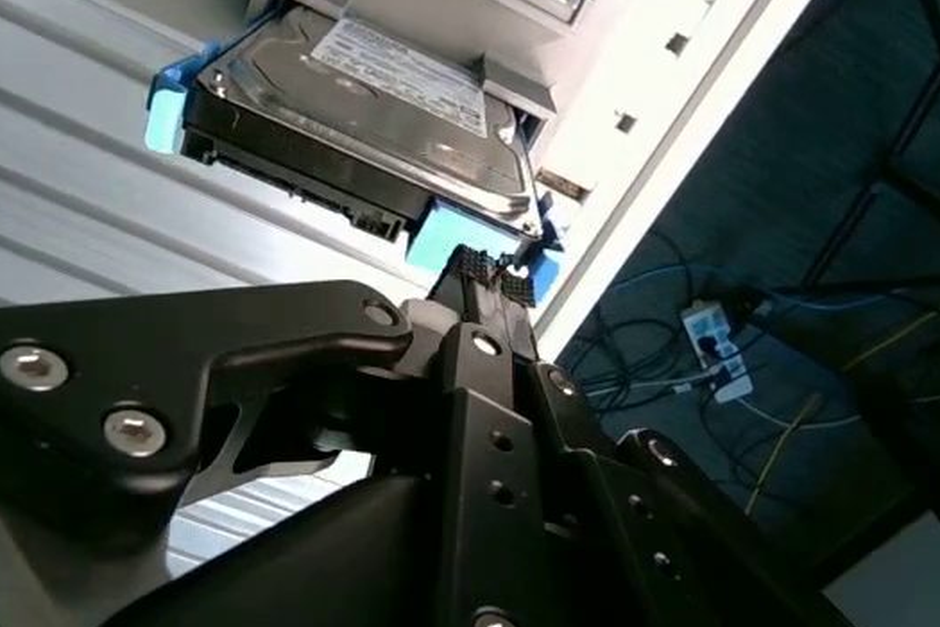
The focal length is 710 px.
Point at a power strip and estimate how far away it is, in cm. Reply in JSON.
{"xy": [706, 323], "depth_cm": 129.7}
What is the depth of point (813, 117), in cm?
110.8
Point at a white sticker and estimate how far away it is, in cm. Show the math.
Location: (353, 47)
Endpoints: (326, 36), (484, 109)
Size in pixels = sqrt((484 - 326)^2 + (109 - 36)^2) = 174 px
Actual size: about 6.1 cm
Depth = focal length * actual size / size in pixels = 710 * 6.1 / 174 = 24.9 cm
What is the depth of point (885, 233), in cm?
120.2
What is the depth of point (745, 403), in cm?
142.1
